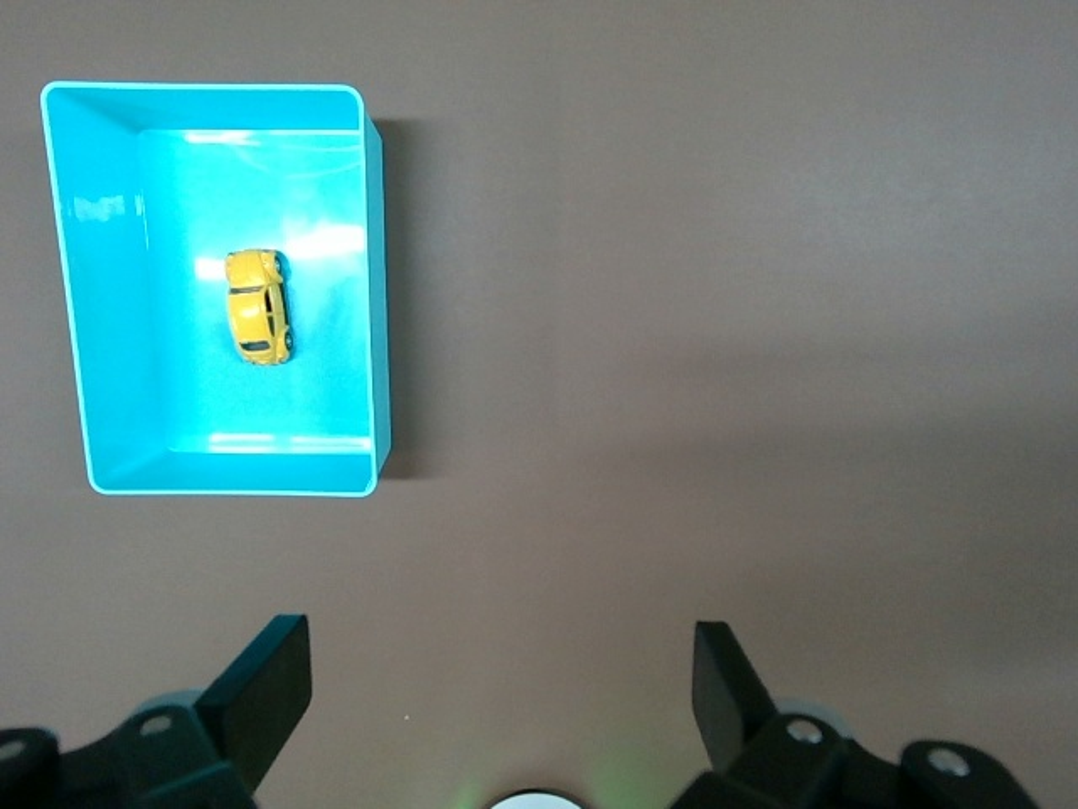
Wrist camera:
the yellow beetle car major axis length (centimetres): 10.1
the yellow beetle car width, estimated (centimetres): 4.6
